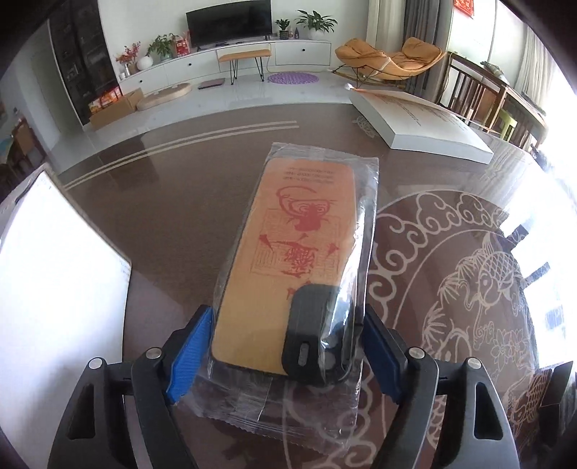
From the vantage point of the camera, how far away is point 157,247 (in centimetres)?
15.1

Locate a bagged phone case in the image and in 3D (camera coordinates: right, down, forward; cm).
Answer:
(289, 260), at (0.3, 0.5, 11.2)

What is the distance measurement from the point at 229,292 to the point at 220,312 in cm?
1.2

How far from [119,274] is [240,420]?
119mm

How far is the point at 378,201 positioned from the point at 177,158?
0.681ft

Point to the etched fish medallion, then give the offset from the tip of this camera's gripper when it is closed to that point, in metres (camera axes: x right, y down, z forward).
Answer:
[469, 281], offset (0.149, -0.010, -0.002)

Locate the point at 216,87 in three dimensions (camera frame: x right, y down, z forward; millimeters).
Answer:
(-645, -1583, 1671)

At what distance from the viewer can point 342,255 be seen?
111 mm

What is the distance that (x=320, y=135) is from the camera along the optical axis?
0.220 m

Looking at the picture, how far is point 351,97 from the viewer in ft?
0.872

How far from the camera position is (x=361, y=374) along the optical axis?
104 mm

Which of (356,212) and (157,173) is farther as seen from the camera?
(157,173)

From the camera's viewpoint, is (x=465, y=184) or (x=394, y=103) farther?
(x=394, y=103)

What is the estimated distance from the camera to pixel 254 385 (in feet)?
0.328

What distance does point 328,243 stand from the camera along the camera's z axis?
114mm

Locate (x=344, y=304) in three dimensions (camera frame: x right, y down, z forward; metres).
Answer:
(0.030, 0.026, 0.101)

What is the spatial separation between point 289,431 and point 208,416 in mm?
46

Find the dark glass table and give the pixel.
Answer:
[162,217]

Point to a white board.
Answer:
(54, 271)

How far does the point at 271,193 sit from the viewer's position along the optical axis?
13.3cm

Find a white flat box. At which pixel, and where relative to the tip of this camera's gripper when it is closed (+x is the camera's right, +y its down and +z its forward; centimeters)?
(426, 126), offset (17.9, -18.9, 7.2)

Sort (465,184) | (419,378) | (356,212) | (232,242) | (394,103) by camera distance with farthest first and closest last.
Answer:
(394,103), (465,184), (232,242), (356,212), (419,378)
